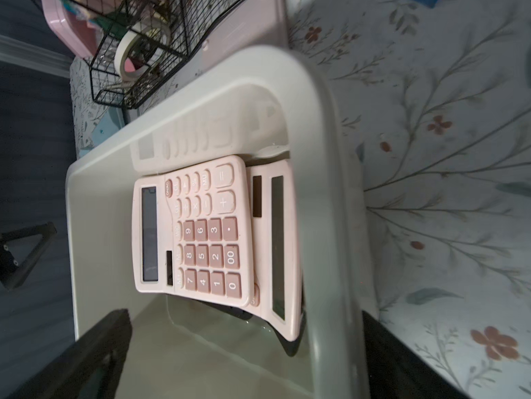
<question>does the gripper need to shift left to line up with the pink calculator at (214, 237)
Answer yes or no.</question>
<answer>yes</answer>
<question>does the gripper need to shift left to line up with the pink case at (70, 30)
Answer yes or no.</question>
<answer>yes</answer>
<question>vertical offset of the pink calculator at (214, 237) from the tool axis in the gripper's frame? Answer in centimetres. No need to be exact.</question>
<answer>down 3 cm</answer>
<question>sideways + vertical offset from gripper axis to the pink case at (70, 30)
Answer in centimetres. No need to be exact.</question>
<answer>left 23 cm, up 13 cm</answer>
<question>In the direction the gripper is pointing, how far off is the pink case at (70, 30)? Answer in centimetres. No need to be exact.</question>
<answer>30 cm</answer>
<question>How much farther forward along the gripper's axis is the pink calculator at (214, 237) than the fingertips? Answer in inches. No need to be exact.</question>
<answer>4 in</answer>
